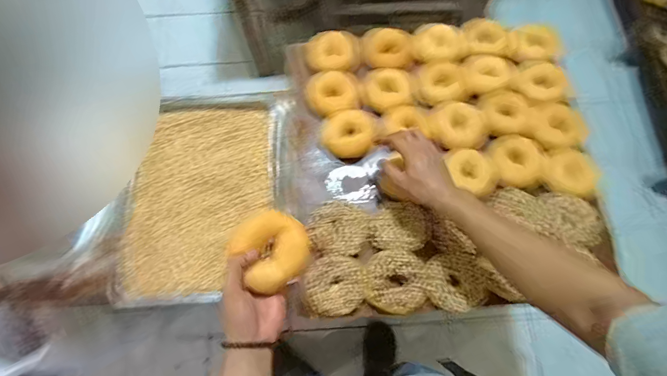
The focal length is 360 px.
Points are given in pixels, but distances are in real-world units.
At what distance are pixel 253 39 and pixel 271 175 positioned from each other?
1.135 m

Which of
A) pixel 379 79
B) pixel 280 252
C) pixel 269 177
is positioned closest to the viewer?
pixel 280 252

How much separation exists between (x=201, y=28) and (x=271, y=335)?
1.919m

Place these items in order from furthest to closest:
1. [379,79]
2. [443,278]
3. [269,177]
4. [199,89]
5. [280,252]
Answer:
[199,89] → [379,79] → [269,177] → [443,278] → [280,252]

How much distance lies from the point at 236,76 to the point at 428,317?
1.454m

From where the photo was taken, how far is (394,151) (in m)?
0.726

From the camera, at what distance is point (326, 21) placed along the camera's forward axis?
1.455 metres

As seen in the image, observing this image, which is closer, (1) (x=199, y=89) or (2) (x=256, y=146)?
(2) (x=256, y=146)

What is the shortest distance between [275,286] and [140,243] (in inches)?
13.27

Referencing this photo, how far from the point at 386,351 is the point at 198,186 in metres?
0.445

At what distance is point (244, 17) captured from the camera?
1.387m

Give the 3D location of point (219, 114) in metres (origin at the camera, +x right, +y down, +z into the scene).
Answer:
(-0.227, -0.146, 0.722)

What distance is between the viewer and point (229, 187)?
681mm

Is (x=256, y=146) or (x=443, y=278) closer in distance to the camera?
(x=443, y=278)

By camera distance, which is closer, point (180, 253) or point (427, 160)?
point (180, 253)

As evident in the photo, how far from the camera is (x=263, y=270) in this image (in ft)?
1.446

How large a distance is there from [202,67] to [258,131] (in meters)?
1.158

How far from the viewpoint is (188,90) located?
63.98 inches

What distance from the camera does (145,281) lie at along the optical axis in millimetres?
617

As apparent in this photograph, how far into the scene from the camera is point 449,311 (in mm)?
581

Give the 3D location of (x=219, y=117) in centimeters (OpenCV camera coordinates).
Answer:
(-22.7, -14.1, 72.1)

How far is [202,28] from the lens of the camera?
6.324ft

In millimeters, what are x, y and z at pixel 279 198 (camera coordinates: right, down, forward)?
(-98, 20, 659)
